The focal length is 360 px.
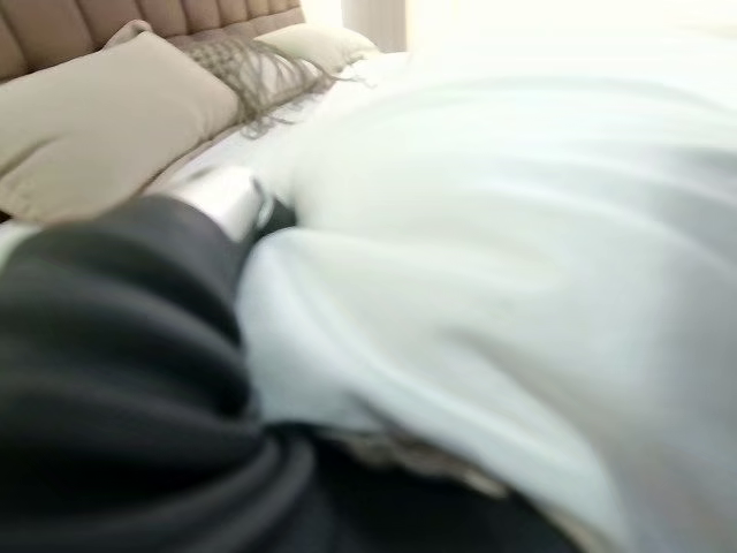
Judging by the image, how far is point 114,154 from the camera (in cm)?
71.0

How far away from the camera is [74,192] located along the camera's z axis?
66.3 centimetres

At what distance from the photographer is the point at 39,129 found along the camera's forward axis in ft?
2.275

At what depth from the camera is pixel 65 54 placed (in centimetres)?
92.7

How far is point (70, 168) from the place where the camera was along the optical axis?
0.674 metres

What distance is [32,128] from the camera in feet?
2.274

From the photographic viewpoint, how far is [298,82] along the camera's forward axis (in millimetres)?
1185

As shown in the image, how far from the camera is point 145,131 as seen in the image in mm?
779
